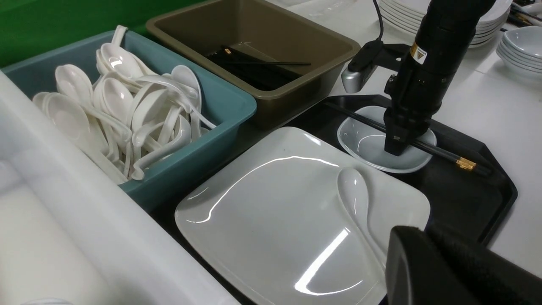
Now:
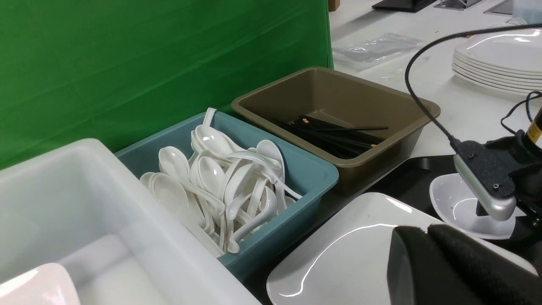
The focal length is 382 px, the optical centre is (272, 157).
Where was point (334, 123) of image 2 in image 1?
[258, 57]
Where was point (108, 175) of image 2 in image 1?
out of view
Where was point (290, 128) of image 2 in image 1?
[211, 57]
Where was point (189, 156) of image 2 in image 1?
[93, 79]
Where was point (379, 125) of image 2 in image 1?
[302, 61]
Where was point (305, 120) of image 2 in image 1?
[227, 50]
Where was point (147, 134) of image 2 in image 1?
[42, 49]
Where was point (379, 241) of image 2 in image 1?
[293, 173]
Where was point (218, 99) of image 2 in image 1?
[130, 17]
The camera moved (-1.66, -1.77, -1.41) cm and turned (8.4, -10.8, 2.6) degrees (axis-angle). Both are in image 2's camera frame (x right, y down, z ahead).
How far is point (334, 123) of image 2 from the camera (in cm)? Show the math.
Same point in image 1: (258, 57)
Lens distortion: small
Corrected for the turn = (258, 57) rotated by (-8.4, 10.8, -2.6) degrees = (327, 114)
Shift in y = 114 - 123 = -9 px, too small to triangulate
Depth by eye: about 76.3 cm
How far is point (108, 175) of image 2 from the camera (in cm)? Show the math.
Same point in image 1: out of view, so can't triangulate
Depth by eye: about 45.8 cm
